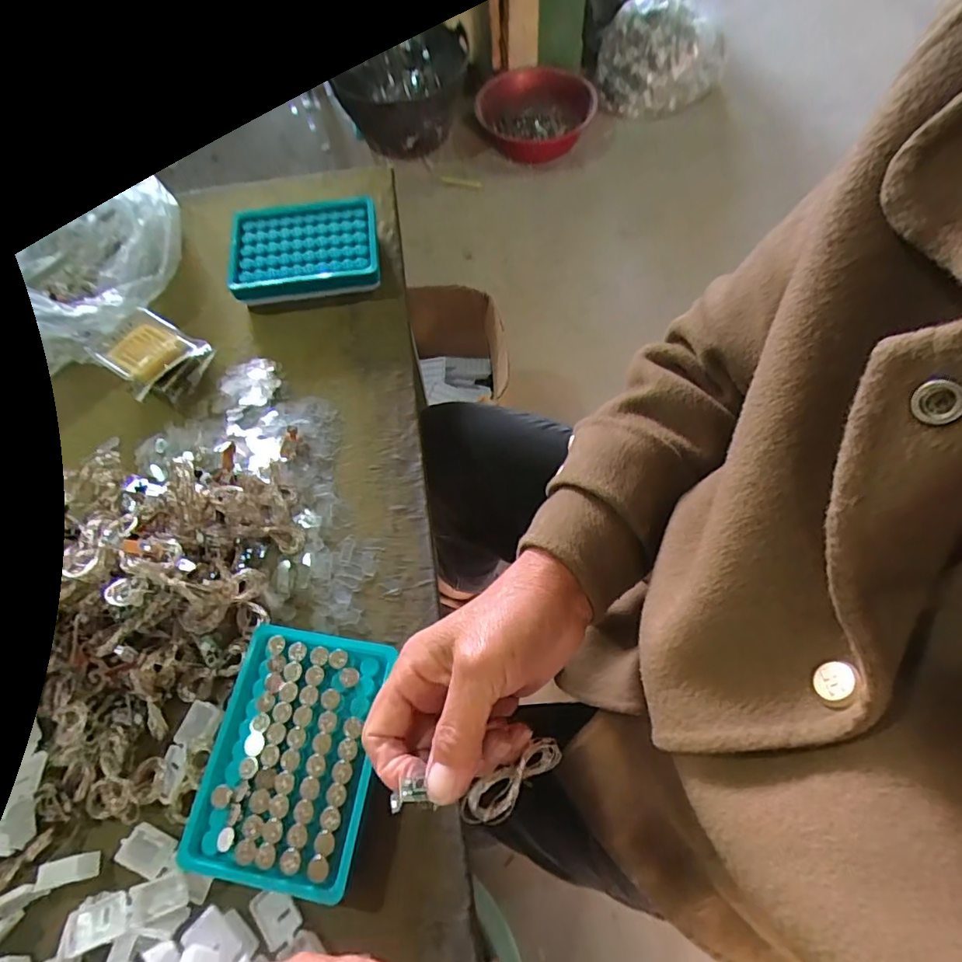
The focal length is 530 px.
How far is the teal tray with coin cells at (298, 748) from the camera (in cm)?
31.3
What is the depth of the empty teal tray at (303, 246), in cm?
48.6
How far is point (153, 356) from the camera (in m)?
0.416
